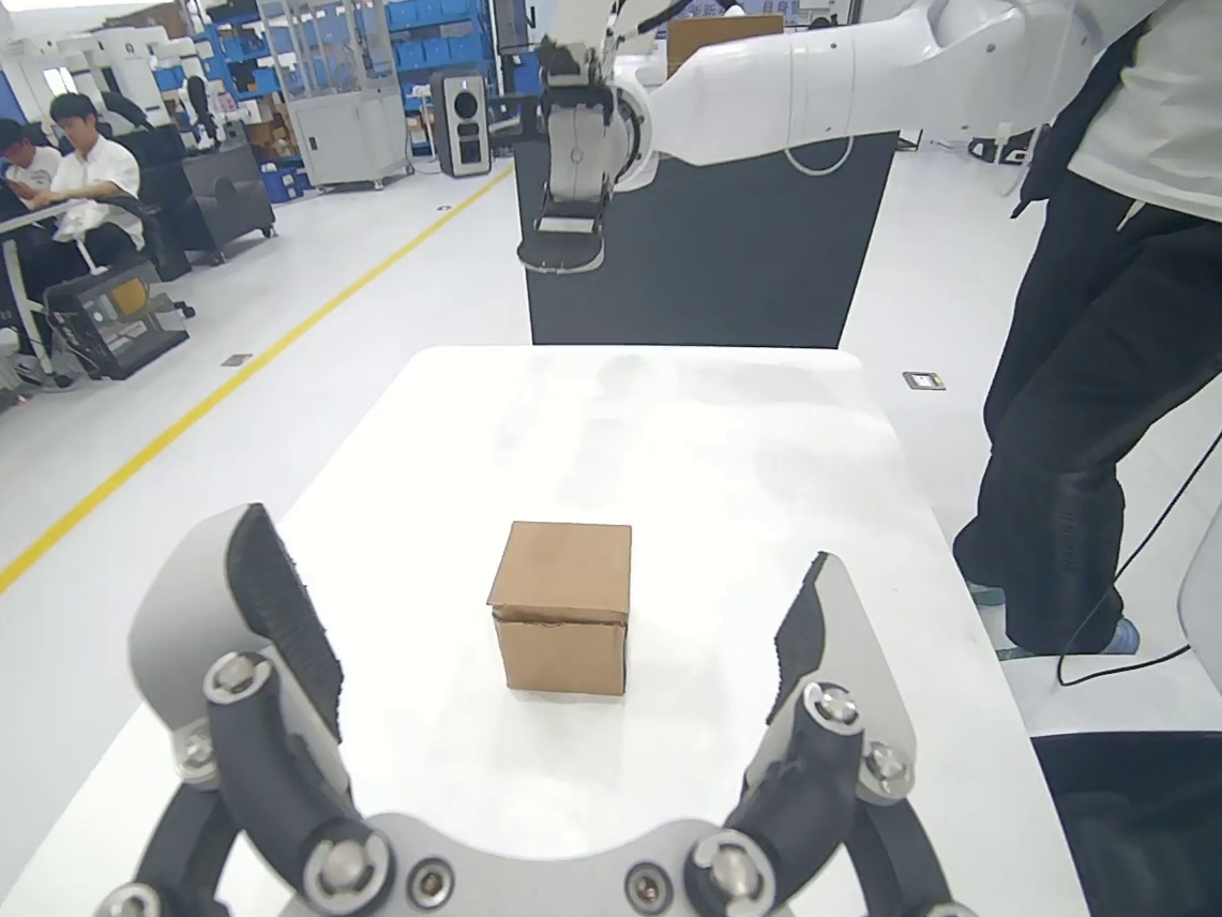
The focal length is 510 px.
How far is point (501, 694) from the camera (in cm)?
35.0
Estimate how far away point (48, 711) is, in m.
1.141
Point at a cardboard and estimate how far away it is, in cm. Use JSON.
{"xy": [561, 586], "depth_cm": 30.2}
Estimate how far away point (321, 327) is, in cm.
265.3
